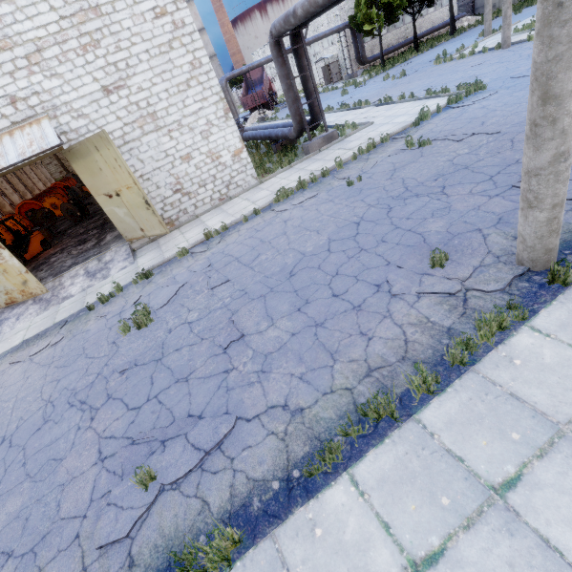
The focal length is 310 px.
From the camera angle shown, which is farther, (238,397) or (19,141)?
(19,141)

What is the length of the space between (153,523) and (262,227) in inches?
309

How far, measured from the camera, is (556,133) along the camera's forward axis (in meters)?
3.62

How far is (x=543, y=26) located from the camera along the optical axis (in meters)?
3.17

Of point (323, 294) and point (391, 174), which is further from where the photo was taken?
point (391, 174)

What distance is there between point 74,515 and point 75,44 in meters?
13.2

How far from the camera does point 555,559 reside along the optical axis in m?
2.49

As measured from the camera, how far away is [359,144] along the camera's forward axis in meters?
13.4

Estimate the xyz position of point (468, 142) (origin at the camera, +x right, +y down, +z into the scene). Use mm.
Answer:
(5617, -4430, 9437)

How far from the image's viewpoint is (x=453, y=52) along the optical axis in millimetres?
24493

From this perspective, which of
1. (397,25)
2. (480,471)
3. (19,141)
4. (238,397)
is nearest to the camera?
(480,471)

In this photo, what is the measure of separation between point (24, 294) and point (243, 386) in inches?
436

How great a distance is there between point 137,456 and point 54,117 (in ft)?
38.6

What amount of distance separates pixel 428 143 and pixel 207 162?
28.6 feet

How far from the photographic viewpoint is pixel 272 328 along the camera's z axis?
582 cm

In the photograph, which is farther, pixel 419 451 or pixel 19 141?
pixel 19 141

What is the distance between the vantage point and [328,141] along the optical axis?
14.8 metres

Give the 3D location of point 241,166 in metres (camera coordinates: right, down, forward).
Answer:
(-2.07, -5.48, 13.86)

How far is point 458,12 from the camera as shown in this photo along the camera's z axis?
40849 mm

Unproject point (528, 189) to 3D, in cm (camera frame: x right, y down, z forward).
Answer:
(329, -131, 418)

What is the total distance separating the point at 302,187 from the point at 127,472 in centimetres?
985

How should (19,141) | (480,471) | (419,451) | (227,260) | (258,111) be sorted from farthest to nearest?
1. (258,111)
2. (19,141)
3. (227,260)
4. (419,451)
5. (480,471)

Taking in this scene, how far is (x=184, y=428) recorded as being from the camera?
15.5 feet
